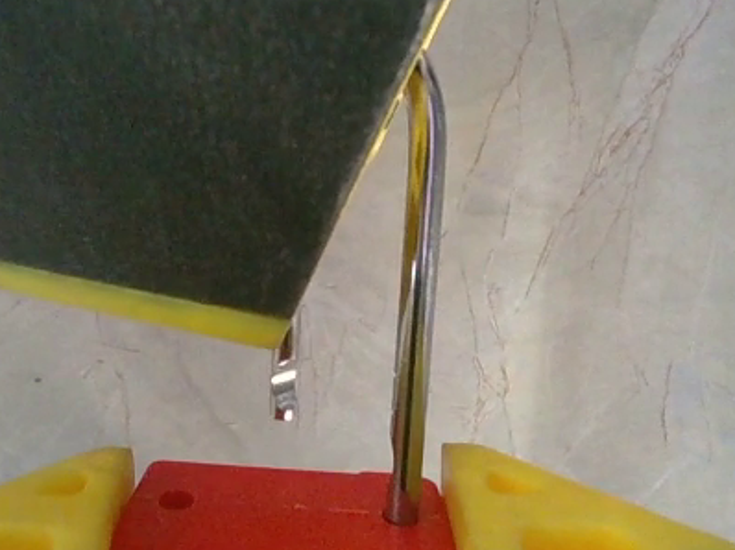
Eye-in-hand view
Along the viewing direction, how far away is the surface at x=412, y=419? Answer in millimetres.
The camera is 87 millimetres from the surface at x=412, y=419.
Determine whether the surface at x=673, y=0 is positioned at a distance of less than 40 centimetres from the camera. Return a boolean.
True
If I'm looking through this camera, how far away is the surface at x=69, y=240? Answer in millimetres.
Somewhere near 62 millimetres.
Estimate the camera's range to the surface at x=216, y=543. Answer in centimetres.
Depth: 8.0 centimetres.
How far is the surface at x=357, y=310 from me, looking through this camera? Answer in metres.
I'd say 0.184 metres.
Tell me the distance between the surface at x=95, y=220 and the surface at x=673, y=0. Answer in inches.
Best guess: 6.2 inches.
